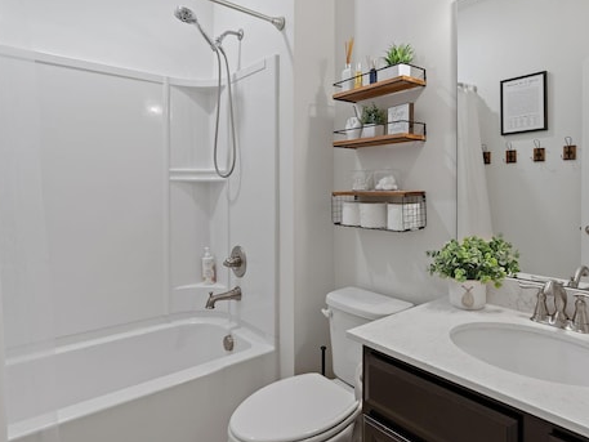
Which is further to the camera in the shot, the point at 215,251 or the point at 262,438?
the point at 215,251

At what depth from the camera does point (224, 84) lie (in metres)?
2.46

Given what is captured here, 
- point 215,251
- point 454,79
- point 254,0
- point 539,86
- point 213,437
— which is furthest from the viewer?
point 215,251

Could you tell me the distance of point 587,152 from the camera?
3.56ft

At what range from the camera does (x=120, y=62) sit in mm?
2386

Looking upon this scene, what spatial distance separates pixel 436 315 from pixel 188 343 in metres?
1.74

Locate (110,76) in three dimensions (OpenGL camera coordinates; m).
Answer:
(-1.05, 0.84, -2.30)

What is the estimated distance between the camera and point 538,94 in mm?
1194

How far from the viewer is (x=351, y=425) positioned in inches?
54.5

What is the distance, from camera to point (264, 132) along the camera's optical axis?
205cm

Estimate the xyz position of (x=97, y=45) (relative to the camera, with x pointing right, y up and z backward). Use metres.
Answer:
(-1.13, 1.02, -2.31)

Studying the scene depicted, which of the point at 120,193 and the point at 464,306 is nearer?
the point at 464,306

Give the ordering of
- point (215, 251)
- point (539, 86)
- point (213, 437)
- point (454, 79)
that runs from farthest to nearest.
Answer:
point (215, 251) → point (213, 437) → point (454, 79) → point (539, 86)

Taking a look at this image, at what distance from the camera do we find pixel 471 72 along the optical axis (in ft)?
4.48

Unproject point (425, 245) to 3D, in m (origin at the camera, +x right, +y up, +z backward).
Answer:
(0.57, -0.10, -1.57)

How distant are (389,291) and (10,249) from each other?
1424mm

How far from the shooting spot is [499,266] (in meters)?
1.24

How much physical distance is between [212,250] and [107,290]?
2.16 ft

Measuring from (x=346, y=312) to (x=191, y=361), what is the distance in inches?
51.0

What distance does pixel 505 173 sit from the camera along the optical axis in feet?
4.28

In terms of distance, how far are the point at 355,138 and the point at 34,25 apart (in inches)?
71.4

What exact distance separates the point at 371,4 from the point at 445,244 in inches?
46.9

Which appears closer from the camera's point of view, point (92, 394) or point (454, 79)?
point (454, 79)
